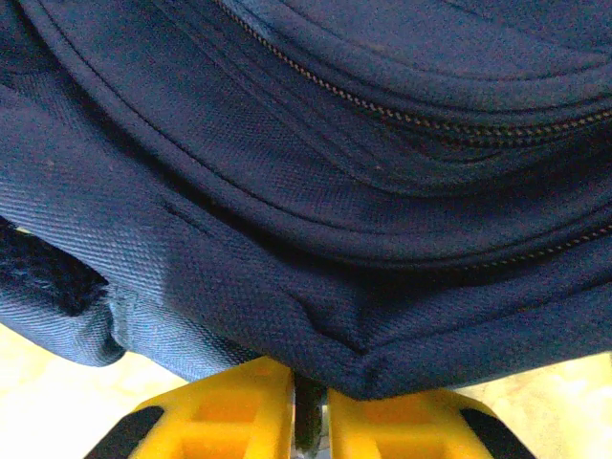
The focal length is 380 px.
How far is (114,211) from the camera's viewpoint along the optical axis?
6.6cm

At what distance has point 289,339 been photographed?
0.211 ft

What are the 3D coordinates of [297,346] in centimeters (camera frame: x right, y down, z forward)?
(-0.1, 2.0, 6.4)

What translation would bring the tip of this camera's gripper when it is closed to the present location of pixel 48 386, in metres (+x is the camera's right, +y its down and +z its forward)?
(-0.110, 0.037, 0.062)

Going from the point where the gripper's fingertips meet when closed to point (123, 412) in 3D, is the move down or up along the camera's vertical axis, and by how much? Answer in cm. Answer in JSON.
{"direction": "down", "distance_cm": 4.9}

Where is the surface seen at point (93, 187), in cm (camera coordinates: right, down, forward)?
(-3.8, -0.7, 6.7)

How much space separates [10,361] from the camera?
0.513 feet

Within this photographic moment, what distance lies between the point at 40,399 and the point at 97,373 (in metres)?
0.02

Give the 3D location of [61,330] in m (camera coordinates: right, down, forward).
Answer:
(-0.067, 0.028, 0.102)

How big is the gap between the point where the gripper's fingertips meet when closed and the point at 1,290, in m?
0.08

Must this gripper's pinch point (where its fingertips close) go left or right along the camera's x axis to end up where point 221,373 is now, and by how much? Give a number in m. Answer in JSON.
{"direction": "left", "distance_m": 0.019}

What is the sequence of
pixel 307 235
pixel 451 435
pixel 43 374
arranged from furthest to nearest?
pixel 43 374, pixel 307 235, pixel 451 435

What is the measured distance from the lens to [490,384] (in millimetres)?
191

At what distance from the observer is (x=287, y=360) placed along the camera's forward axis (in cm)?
6.4

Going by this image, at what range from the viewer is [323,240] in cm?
8.0

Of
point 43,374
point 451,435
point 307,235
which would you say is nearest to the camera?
point 451,435

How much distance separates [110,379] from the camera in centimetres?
16.2

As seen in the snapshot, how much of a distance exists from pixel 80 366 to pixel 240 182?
0.13m

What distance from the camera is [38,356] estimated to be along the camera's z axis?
6.24 inches

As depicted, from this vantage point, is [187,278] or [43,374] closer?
[187,278]

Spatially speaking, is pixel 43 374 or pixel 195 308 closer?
pixel 195 308

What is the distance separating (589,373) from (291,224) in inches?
8.40

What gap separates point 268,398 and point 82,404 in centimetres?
13.4

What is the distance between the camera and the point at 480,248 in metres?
0.07

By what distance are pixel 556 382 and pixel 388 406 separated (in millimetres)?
185

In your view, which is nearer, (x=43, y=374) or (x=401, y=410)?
(x=401, y=410)

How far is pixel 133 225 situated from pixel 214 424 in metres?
0.04
